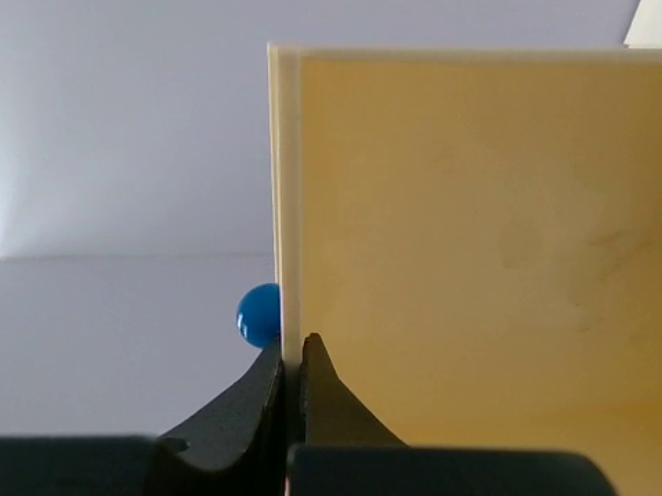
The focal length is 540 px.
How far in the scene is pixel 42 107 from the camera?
58.5cm

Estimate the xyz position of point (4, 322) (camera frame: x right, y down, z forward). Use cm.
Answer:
(-45.9, 10.5, 74.2)

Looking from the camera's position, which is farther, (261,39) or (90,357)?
(90,357)

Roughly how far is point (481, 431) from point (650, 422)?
0.065 meters

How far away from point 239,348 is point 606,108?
60.9 cm

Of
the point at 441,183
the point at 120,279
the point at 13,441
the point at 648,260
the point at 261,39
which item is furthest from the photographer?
the point at 120,279

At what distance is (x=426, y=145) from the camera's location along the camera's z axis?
178 millimetres

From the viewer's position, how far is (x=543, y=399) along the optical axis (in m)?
0.211

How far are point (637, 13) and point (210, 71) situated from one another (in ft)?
1.283

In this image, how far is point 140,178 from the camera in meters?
0.679

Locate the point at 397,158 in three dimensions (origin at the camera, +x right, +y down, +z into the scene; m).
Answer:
(0.022, -0.029, 0.179)

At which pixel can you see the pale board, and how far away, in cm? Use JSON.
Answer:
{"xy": [502, 283], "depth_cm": 20.0}

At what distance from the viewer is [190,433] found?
77 millimetres

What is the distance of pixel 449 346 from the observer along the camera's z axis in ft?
0.659

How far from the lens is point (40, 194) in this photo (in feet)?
2.334

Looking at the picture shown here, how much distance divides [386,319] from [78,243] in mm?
735

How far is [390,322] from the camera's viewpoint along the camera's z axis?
0.195 meters

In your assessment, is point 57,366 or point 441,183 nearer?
point 441,183
